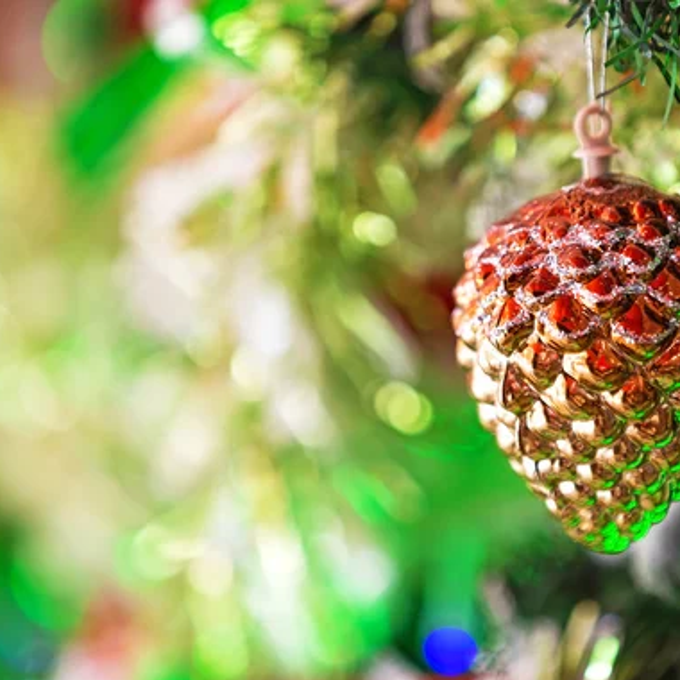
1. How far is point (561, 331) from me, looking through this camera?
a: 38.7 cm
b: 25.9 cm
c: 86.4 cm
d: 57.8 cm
b: 25.9 cm
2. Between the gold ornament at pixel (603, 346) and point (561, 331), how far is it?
0.8 cm
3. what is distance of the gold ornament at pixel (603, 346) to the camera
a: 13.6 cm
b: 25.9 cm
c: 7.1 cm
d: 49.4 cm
b: 25.9 cm
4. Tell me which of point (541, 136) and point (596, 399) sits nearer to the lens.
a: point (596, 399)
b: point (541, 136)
a: point (596, 399)
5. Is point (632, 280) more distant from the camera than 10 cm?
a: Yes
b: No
a: Yes
